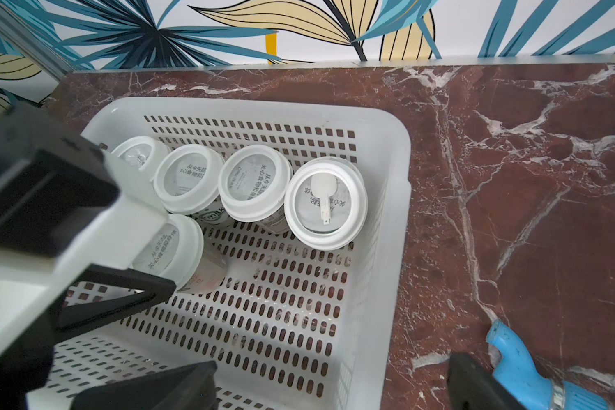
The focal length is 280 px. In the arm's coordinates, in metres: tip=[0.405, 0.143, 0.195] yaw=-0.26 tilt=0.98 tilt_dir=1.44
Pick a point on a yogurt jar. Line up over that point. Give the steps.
Yogurt jar: pixel (257, 171)
Spot straight below the gripper: (357, 369)
Offset right in the image ≈ -0.094 m
Offset up in the image ≈ 0.157 m
Image right, in the arm's axes = (cos(yaw), sin(yaw)) = (cos(-0.26), sin(-0.26)) = (0.966, -0.257)
Image up, in the arm's axes = (-sin(yaw), cos(yaw)) = (0.257, 0.966)
Move = offset right · image right + offset up · image up = -0.094 · (0.966, -0.257) + 0.157 · (0.257, 0.966) = (-0.050, 0.176) m
New position = tip + move = (0.405, 0.143) + (-0.050, 0.176) = (0.355, 0.319) m
Length of the move = √((-0.050)² + 0.176²) = 0.183 m
Lined up already (within 0.02 m)? 0.183 ≥ 0.02, so no
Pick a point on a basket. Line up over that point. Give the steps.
Basket: pixel (293, 325)
Spot straight below the gripper: (357, 369)
Offset right in the image ≈ -0.073 m
Offset up in the image ≈ 0.037 m
Image right, in the arm's axes = (cos(yaw), sin(yaw)) = (cos(-0.26), sin(-0.26)) = (0.966, -0.257)
Image up, in the arm's axes = (-sin(yaw), cos(yaw)) = (0.257, 0.966)
Move = offset right · image right + offset up · image up = -0.073 · (0.966, -0.257) + 0.037 · (0.257, 0.966) = (-0.061, 0.055) m
New position = tip + move = (0.405, 0.143) + (-0.061, 0.055) = (0.344, 0.198) m
Length of the move = √((-0.061)² + 0.055²) = 0.082 m
Lined up already (within 0.02 m)? 0.082 ≥ 0.02, so no
